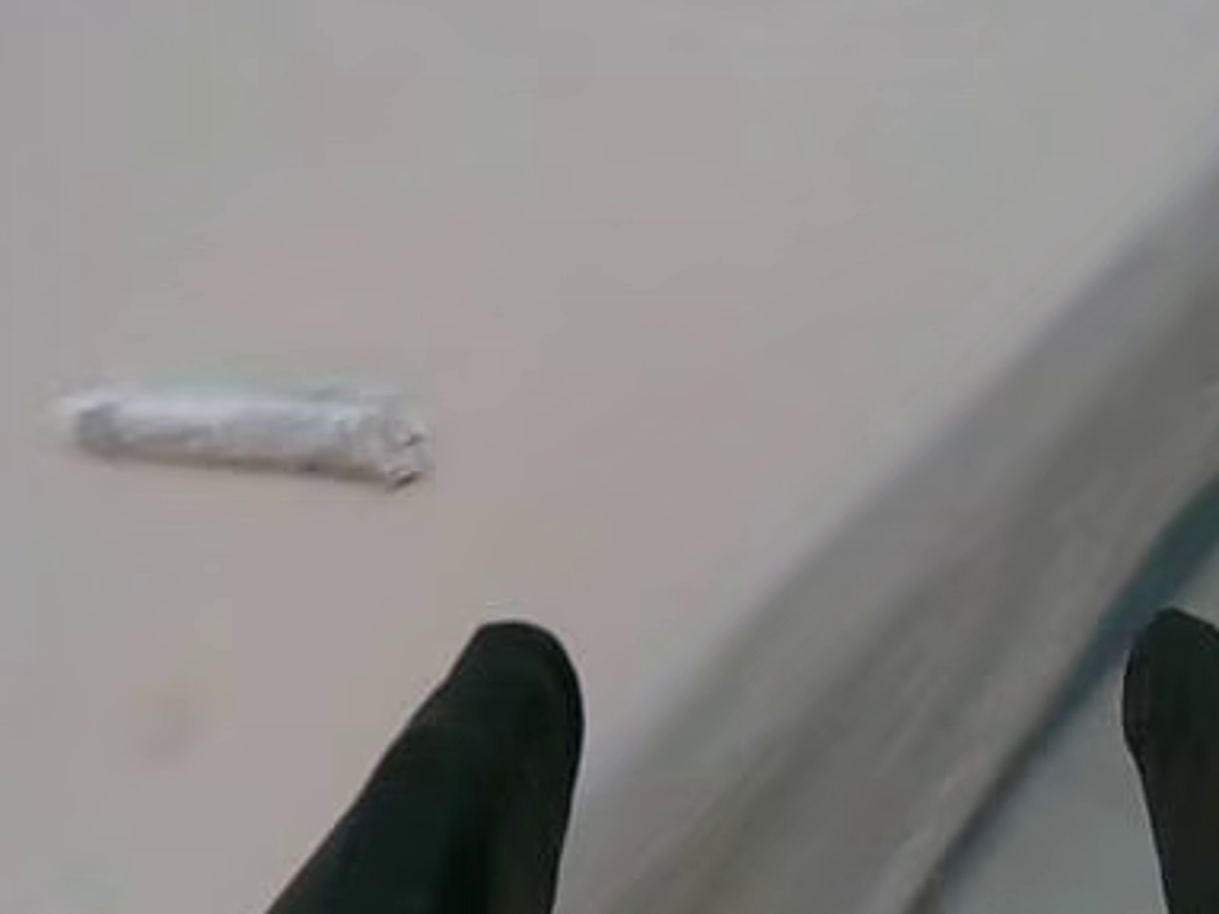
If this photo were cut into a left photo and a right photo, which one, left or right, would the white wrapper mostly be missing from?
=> Right
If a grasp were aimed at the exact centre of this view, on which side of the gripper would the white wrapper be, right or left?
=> Left
